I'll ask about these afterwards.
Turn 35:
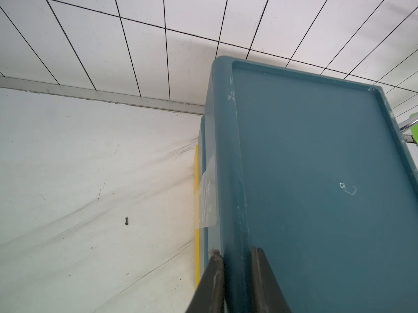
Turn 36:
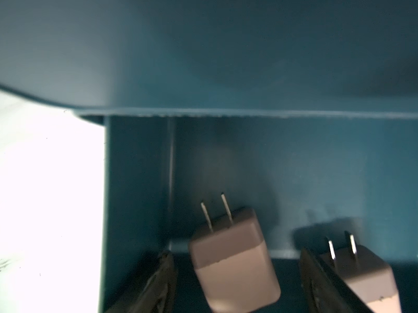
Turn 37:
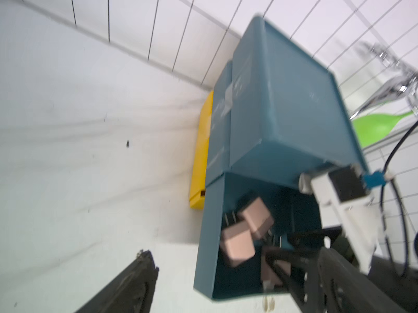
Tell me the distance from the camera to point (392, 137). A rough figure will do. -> 23 inches.
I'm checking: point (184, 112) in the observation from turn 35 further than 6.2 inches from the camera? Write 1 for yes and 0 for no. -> 1
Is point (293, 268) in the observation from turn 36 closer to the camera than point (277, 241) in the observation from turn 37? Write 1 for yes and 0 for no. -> 1
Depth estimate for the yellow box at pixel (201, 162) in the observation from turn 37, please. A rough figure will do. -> 12 inches.
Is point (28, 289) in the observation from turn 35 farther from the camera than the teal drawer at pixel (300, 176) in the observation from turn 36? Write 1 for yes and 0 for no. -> 1
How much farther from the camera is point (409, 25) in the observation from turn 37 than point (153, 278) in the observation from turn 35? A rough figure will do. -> 2 inches.
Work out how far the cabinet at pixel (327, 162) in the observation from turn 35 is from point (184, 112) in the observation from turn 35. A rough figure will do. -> 12 inches.
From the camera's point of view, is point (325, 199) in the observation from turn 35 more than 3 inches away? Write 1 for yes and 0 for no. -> 1
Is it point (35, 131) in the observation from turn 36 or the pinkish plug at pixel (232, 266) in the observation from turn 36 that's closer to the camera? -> The pinkish plug at pixel (232, 266) in the observation from turn 36.
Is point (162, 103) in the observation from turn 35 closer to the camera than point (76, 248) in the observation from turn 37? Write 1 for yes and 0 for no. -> 0
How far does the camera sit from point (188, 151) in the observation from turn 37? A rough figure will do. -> 14 inches.
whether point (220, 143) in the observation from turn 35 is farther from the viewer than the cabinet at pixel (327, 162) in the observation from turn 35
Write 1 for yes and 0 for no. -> 0
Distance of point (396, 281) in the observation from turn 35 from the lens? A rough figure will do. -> 4 inches.
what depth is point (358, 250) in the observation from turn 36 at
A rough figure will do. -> 4 inches.
